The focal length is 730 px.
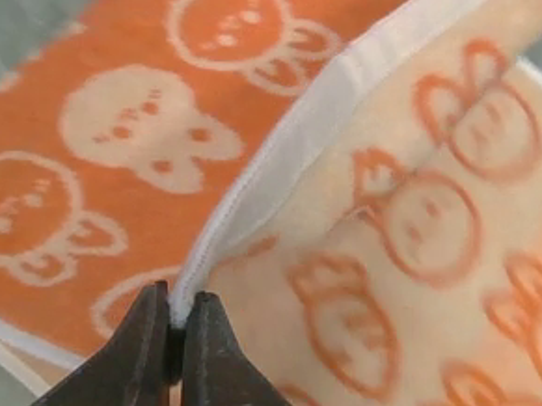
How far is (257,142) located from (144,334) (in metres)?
0.192

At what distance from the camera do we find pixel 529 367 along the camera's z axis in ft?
1.017

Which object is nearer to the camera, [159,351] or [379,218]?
[159,351]

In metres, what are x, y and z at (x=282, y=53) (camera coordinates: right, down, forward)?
(0.004, -0.065, 0.318)

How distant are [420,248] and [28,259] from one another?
6.35 inches

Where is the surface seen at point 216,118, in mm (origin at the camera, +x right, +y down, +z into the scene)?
(-23, -35, 303)

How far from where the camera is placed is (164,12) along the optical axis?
318mm

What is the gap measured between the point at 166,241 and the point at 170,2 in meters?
0.110

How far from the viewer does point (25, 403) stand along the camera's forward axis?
26.1 centimetres

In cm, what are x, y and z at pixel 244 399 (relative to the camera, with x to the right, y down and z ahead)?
(-0.3, 2.5, 9.1)

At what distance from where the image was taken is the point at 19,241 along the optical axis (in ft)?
0.893

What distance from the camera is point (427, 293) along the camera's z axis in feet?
1.018

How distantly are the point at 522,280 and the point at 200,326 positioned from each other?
0.768ft

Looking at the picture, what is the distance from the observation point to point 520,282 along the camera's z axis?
321 millimetres

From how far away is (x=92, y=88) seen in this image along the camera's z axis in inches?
11.79

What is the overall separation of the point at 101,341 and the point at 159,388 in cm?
17.7

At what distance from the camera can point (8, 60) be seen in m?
0.301

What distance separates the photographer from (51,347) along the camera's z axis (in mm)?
261

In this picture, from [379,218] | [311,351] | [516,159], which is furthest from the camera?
[516,159]

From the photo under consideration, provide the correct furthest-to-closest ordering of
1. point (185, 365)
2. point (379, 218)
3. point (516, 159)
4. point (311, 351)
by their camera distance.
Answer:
point (516, 159), point (379, 218), point (311, 351), point (185, 365)

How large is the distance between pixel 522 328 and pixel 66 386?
0.260 meters

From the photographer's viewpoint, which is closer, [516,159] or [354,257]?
[354,257]

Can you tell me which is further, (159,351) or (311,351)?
(311,351)
